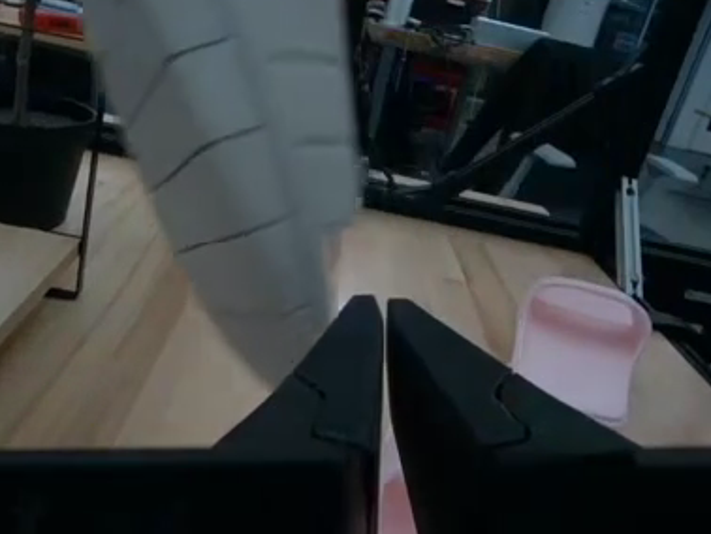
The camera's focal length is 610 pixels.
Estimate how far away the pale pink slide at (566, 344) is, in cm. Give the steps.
Actual size ~ 9.7 cm
Opposite edges: (518, 331), (635, 363)
Apparent size = sqrt((635 - 518)**2 + (363 - 331)**2) = 121 px
Depth = focal length * actual size / apparent size = 610 * 9.7 / 121 = 48.9 cm
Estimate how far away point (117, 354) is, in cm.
39.9
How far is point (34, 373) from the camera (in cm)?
36.6
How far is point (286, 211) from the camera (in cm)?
17.8
